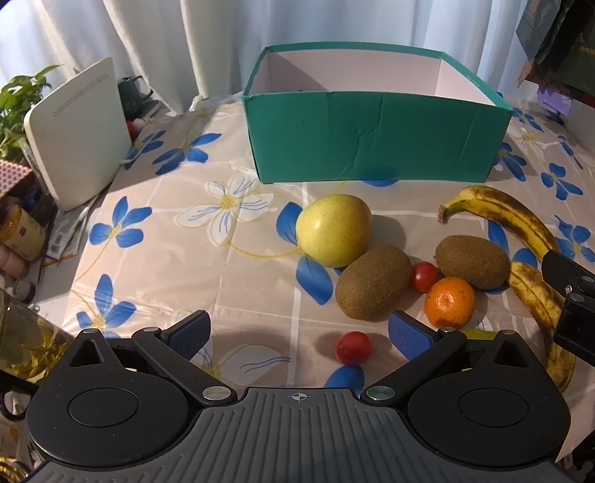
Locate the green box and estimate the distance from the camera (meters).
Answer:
(372,138), 0.253 meters

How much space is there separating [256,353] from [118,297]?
0.520ft

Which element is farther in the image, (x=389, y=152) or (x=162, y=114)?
(x=162, y=114)

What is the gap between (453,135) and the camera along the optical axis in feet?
0.793

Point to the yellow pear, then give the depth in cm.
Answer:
[334,230], 20.4 cm

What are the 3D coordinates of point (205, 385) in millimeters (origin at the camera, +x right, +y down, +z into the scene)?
(-24, 37, 64)

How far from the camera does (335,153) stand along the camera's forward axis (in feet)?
0.888

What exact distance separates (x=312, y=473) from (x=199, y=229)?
0.271m

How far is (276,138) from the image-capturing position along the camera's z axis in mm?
258

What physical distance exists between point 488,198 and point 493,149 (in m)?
0.066

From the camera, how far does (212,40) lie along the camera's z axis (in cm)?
39.3

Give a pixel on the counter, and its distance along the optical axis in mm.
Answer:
(167,268), 254 mm

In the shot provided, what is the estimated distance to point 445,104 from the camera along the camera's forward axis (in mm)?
214

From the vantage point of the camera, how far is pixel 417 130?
0.794ft

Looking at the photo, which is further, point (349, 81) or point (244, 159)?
point (349, 81)

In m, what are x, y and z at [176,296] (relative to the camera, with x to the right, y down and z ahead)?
(-0.111, 0.047, 0.235)

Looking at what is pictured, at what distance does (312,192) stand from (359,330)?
153 millimetres

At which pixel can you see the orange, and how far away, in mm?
[451, 302], 177 mm

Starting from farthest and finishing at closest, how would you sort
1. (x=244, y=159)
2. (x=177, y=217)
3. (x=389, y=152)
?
(x=244, y=159) → (x=177, y=217) → (x=389, y=152)

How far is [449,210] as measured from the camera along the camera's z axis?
0.853 feet

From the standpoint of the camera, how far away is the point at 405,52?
1.090ft

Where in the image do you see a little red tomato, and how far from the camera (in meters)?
(352, 347), 0.183 meters
